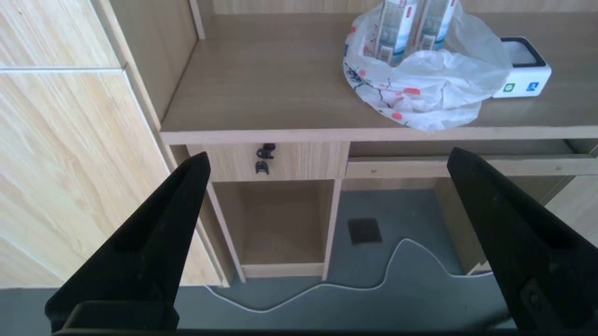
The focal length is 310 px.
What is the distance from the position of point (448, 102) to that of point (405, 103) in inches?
2.75

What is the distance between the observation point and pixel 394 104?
0.497m

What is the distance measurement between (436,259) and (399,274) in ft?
0.512

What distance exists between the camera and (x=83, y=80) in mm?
427

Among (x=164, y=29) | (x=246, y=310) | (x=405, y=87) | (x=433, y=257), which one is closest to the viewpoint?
(x=405, y=87)

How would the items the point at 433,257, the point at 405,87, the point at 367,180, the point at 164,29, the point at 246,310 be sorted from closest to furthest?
the point at 405,87 < the point at 164,29 < the point at 246,310 < the point at 433,257 < the point at 367,180

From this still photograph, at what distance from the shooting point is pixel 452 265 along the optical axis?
1.070 meters

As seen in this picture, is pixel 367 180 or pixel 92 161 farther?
pixel 367 180

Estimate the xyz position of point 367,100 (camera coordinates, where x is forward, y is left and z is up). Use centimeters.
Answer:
(51.7, -11.8, 12.6)

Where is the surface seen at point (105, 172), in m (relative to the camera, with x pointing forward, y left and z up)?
(0.559, 0.349, 0.006)

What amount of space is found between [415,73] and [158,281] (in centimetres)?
48.0

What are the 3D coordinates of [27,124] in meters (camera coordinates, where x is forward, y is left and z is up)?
(0.476, 0.417, 0.080)

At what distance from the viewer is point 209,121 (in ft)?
1.678

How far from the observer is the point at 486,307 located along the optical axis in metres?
0.992

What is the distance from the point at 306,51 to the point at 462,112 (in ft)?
1.106

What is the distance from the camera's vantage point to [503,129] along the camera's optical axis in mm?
516

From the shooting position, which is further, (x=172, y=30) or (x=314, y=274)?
(x=314, y=274)

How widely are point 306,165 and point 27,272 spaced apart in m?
0.840

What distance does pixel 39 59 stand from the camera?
40.3 cm

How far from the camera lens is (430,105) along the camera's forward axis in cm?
49.3

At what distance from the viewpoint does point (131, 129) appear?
0.492 meters

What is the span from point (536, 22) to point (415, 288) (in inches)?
32.72
